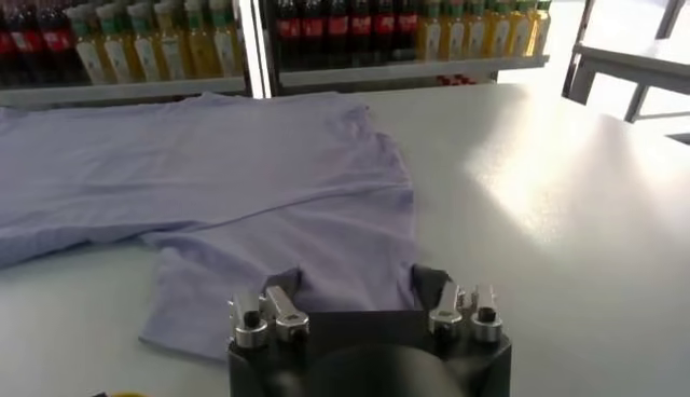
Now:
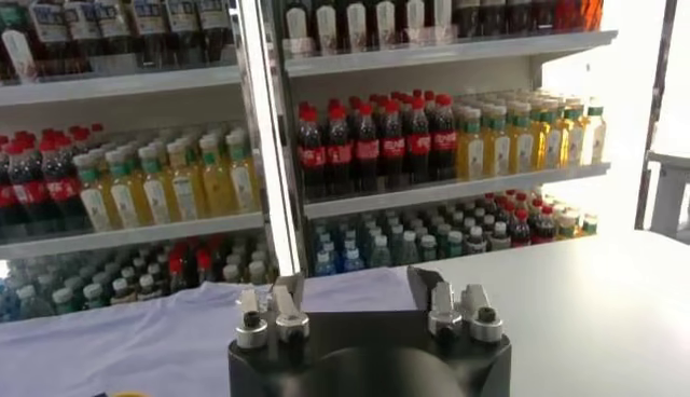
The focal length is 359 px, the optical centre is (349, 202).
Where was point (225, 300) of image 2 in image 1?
[221, 102]
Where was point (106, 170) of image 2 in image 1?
[97, 26]
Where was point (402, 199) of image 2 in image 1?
[368, 74]
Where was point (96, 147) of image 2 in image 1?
[84, 2]
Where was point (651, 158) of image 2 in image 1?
[576, 50]
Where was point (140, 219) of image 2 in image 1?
[133, 76]
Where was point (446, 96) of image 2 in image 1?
out of view
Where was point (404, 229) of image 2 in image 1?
hidden
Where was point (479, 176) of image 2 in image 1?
[434, 59]
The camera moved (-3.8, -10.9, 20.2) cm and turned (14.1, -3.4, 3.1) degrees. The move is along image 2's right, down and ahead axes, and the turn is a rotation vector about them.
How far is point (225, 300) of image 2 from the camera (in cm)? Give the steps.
Match in image 1: (221, 102)
Lens distortion: small
Without the rotation = (221, 102) rotated by (-14.1, 3.4, -3.1) degrees = (246, 200)
Disparity in y = 200 − 300 = -100 px
Pixels from centre = 200 − 202 = -2 px
Depth = (focal length × move down − pixels from centre × move ahead) ÷ disparity = (359 × (-10.9) − (-2) × 20.2) ÷ (-100) = (-3913.1 − (-40.4)) ÷ (-100) = -3872.7 ÷ (-100) = 38.7 cm
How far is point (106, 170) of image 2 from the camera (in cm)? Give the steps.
Match in image 1: (97, 26)
Lens distortion: small
Without the rotation = (97, 26) rotated by (-14.1, 3.4, -3.1) degrees = (139, 141)
Disparity in x = 139 − 106 = 33 px
Pixels from centre = 139 − 349 = -210 px
Depth = (focal length × move right − pixels from centre × move ahead) ÷ disparity = (359 × (-3.8) − (-210) × 20.2) ÷ 33 = (-1364.2 − (-4242)) ÷ 33 = 2877.8 ÷ 33 = 87.2 cm
